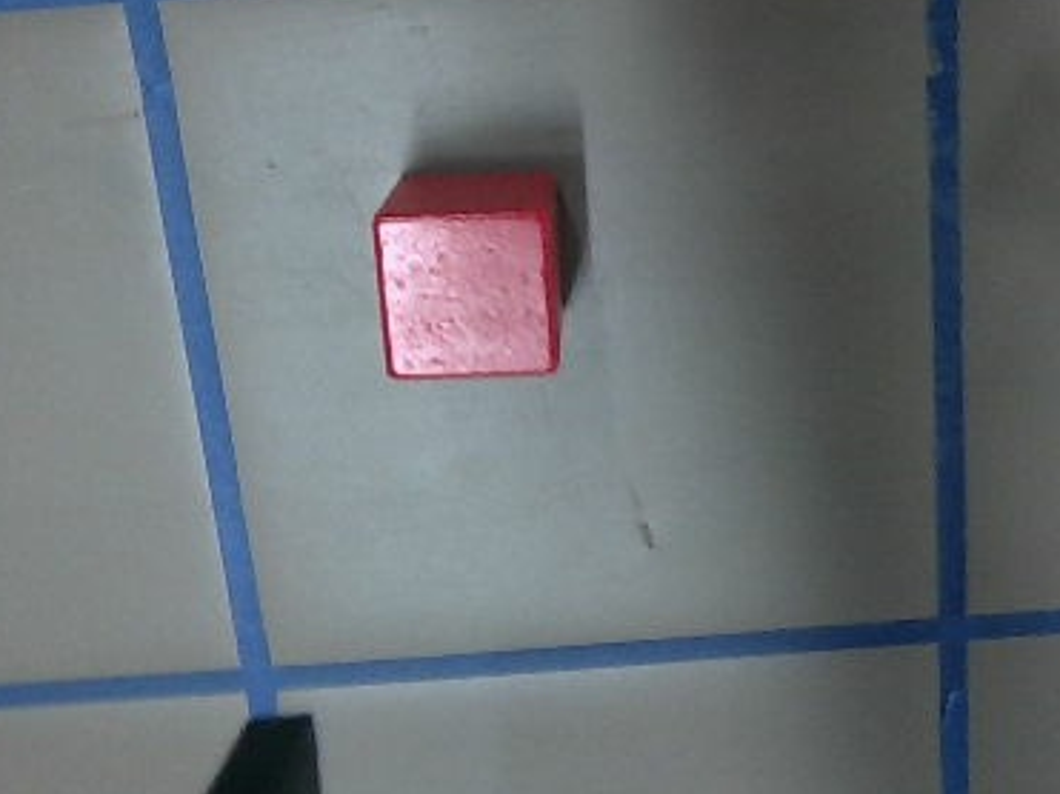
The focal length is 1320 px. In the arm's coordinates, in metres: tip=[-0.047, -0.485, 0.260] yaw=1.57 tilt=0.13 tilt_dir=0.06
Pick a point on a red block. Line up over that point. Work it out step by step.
Red block: pixel (467, 241)
Going straight down, the gripper lands at: (646, 243)
Offset right in the picture ~ -0.051 m
Offset up in the picture ~ 0.013 m
Picture right, in the arm's axes = (cos(yaw), sin(yaw)) = (cos(1.57), sin(1.57)) = (0.001, 1.000)
Picture up, in the arm's axes = (-sin(yaw), cos(yaw)) = (-1.000, 0.001)
Move = offset right * picture right + offset up * picture up = -0.051 * (0.001, 1.000) + 0.013 * (-1.000, 0.001) = (-0.013, -0.051) m
Target = tip + move = (-0.047, -0.485) + (-0.013, -0.051) = (-0.060, -0.536) m
Length of the move = sqrt((-0.013)**2 + (-0.051)**2) = 0.053 m
Lined up already (within 0.02 m)? 0.053 >= 0.02, so no
